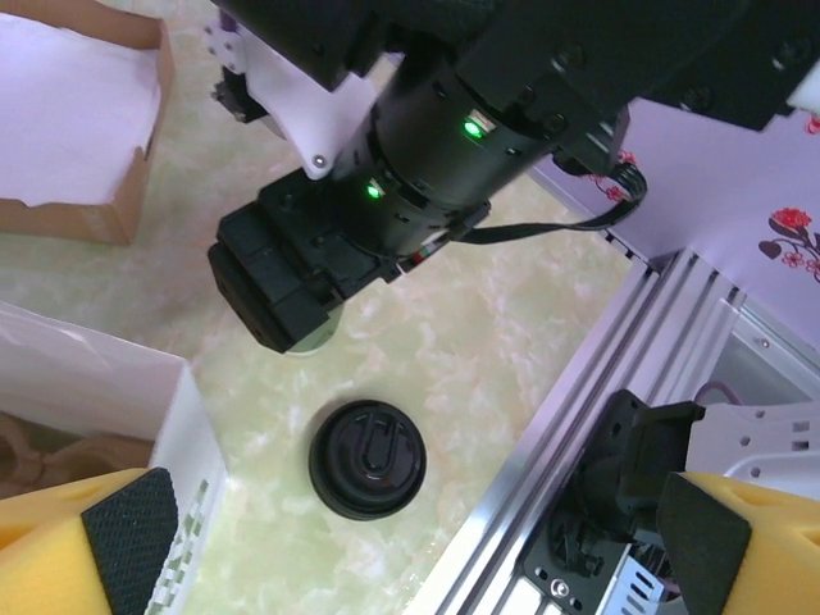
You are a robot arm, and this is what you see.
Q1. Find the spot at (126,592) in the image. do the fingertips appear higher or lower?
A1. higher

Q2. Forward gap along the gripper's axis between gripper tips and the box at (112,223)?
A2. 297 millimetres

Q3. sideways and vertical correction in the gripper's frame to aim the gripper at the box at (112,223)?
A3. left by 238 millimetres, then down by 60 millimetres

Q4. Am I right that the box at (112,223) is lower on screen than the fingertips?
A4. no

